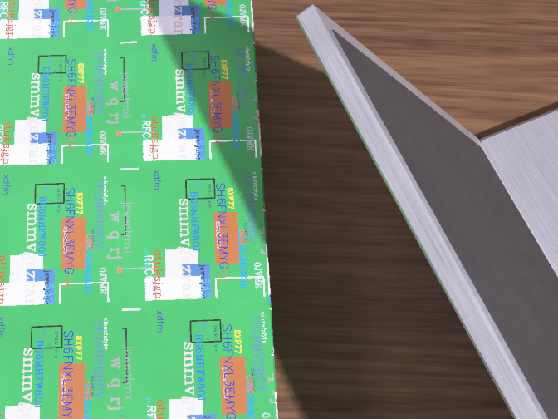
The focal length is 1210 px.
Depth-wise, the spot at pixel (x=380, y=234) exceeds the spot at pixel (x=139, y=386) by 3.9 inches.
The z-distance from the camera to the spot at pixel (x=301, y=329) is 23.4 inches.
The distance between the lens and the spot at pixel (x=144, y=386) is 20.4 inches.
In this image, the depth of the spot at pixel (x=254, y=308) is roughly 21.1 inches.
